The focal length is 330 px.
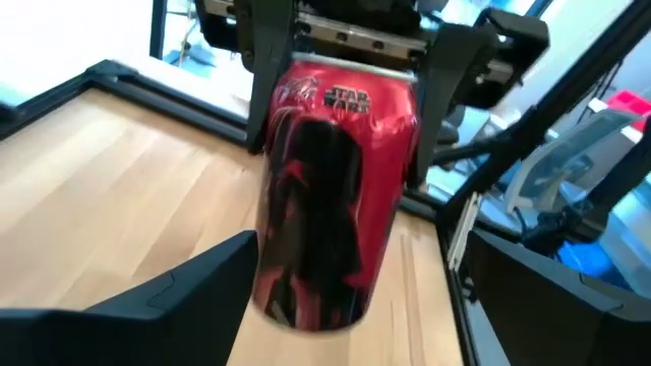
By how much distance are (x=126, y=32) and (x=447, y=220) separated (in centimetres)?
267.4

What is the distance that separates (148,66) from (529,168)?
1.793 meters

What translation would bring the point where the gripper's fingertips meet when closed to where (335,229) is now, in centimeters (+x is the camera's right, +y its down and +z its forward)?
(-0.8, -0.4, 0.6)

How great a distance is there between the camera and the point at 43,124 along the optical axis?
484 mm

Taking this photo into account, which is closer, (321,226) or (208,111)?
(321,226)

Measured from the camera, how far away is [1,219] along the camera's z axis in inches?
14.64

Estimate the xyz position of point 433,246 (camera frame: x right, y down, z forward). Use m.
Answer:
(0.212, 0.121, 0.660)

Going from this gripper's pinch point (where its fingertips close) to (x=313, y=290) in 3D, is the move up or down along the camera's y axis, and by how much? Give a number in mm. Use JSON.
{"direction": "down", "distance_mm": 19}

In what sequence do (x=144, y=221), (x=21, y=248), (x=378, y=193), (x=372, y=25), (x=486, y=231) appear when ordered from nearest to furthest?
(x=378, y=193) < (x=372, y=25) < (x=21, y=248) < (x=144, y=221) < (x=486, y=231)

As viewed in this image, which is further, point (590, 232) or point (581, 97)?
point (590, 232)

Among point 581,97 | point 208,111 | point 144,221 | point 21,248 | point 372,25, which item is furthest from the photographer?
point 208,111

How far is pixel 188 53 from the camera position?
8.485 feet

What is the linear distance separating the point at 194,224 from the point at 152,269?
88mm

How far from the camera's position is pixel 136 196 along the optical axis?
46.3 cm

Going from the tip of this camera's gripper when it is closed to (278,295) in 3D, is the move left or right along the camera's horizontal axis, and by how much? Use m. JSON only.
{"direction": "left", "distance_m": 0.029}

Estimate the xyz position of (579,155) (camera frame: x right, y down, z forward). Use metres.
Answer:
(1.395, -0.175, 1.811)

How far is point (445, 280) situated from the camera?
603 mm

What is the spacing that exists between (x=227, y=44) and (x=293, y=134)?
0.364 feet

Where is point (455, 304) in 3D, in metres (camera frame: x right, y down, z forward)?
(0.220, 0.205, 0.568)

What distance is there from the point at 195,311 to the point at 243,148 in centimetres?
58.5

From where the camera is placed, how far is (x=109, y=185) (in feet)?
1.501

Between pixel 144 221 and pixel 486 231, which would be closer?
pixel 144 221

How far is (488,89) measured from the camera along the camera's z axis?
0.558 feet

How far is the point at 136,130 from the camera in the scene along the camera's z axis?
0.551 m

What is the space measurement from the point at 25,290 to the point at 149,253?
11.7 cm

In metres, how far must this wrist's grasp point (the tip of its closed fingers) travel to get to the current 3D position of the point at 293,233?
0.024

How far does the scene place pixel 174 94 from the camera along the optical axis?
63.9 centimetres
